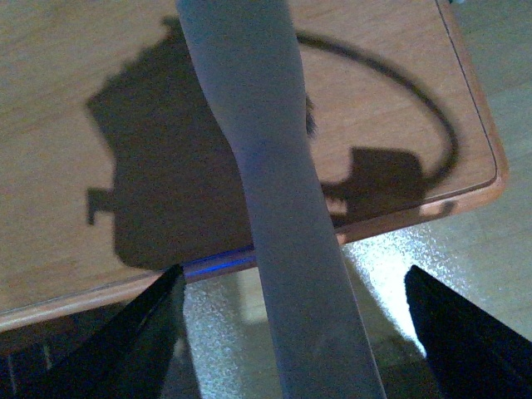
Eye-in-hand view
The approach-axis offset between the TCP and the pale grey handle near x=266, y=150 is 0.017 m.
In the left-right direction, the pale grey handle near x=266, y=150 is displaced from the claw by 0.008 m to the left.
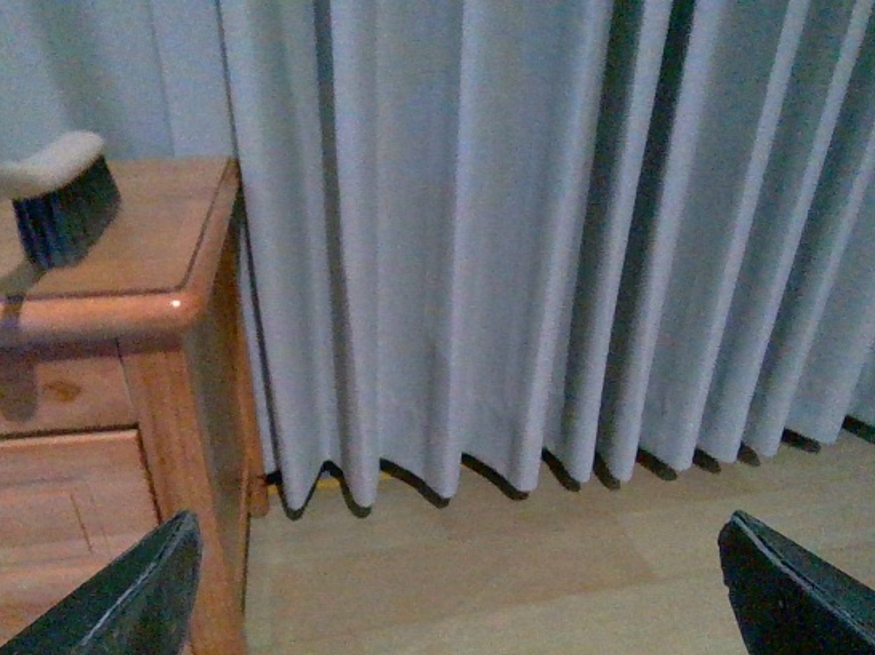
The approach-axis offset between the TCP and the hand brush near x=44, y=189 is 0.343 m.
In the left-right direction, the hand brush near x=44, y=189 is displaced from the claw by 0.242 m to the left.
